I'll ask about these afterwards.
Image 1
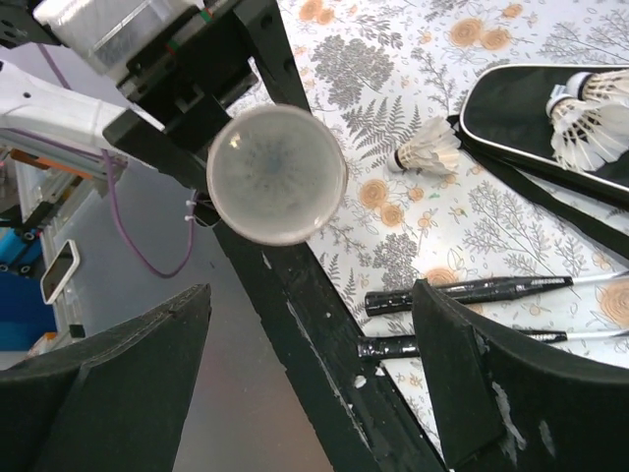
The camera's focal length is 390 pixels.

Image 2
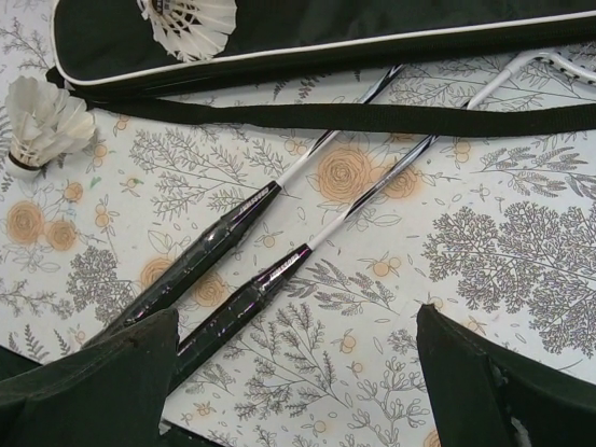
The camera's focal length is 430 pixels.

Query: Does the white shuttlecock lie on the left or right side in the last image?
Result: Left.
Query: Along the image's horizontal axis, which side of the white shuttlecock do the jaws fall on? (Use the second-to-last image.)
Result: Left.
